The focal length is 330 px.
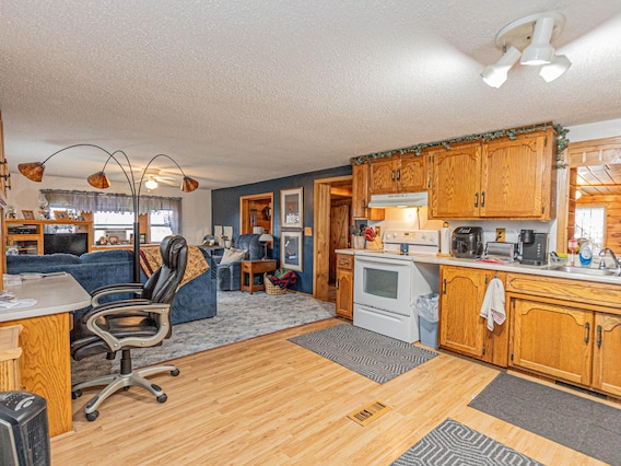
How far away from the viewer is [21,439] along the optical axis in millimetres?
1236

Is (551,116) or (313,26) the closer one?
(313,26)

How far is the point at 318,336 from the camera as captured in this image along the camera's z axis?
3692mm

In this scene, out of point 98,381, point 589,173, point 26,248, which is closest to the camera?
point 98,381

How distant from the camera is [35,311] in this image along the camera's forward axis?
184 cm

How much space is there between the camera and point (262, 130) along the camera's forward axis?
3296 millimetres

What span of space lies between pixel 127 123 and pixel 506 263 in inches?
147

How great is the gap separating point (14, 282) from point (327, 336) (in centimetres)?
281

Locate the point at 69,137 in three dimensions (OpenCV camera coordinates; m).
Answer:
(-2.58, -1.03, 3.61)

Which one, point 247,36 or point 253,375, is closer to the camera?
point 247,36

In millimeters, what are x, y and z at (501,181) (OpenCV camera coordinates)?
(1828, -497, 3162)

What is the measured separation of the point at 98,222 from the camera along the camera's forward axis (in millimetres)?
7386

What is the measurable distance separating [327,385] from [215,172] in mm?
4369

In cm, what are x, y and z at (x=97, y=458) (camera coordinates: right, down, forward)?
(-113, 121, 180)

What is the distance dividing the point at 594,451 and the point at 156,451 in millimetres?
2449

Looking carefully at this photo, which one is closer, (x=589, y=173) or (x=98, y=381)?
(x=98, y=381)

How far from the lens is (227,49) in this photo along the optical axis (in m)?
1.77

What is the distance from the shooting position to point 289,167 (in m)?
5.40

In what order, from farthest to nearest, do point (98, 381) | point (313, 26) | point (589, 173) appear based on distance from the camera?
point (589, 173)
point (98, 381)
point (313, 26)

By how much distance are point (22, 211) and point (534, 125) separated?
26.8 ft

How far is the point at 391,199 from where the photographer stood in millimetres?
4053

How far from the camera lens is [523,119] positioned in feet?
9.17

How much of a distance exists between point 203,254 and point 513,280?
11.5 feet
